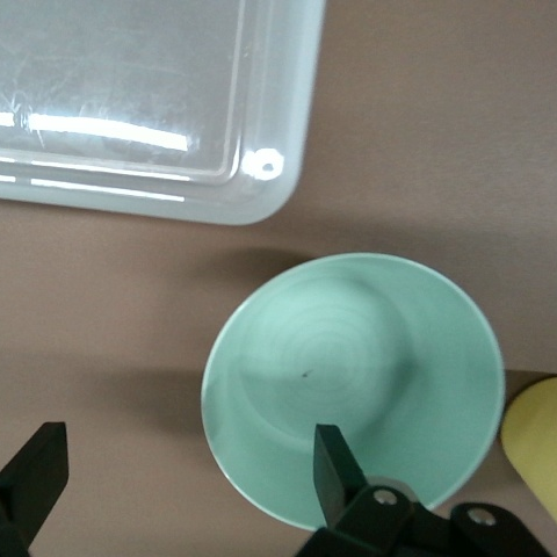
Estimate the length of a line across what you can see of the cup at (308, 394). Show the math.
Real size ≈ 11.9 cm
Edge pixels: (202, 413), (502, 360)
Apparent size = √((502 − 202)² + (413 − 360)²) = 305 px
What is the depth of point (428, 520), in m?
0.10
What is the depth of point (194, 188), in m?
0.20
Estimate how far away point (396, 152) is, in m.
0.20
